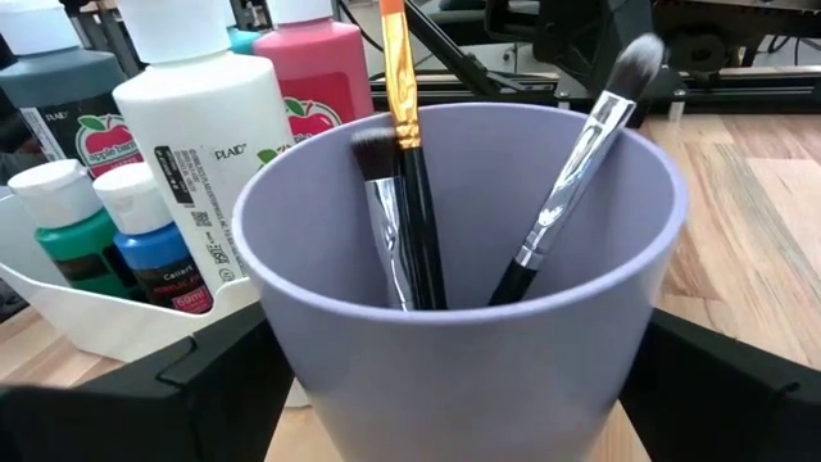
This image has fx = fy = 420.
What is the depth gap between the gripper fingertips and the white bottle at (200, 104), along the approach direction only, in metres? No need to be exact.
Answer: Around 0.03 metres
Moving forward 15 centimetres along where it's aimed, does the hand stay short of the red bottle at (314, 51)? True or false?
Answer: False
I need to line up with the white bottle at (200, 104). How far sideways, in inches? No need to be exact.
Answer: Left 3 inches
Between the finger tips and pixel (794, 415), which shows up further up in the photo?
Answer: The finger tips
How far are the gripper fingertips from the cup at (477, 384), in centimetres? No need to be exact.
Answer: Around 5 centimetres
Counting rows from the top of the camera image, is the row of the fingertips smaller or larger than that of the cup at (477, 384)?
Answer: Smaller
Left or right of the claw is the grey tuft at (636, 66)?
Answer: Right
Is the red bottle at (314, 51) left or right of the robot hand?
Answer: Left
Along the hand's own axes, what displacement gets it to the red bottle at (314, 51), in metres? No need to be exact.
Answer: Left 0.05 metres, up 0.07 metres, forward 0.09 metres
